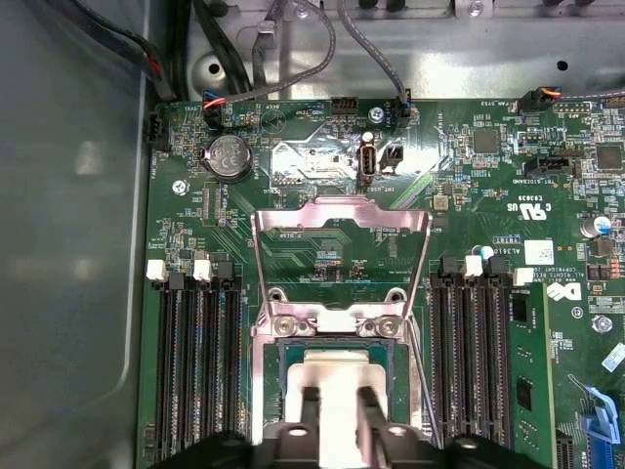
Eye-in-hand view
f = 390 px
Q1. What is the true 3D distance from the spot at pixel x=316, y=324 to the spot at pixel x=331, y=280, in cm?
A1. 2.1 cm

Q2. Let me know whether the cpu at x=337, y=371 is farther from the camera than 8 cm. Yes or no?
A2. Yes

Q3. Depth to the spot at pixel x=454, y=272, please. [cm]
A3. 16.1 cm

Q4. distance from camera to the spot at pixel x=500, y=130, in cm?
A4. 18.5 cm

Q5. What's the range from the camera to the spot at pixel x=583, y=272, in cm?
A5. 17.7 cm

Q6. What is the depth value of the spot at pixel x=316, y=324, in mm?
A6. 173 mm

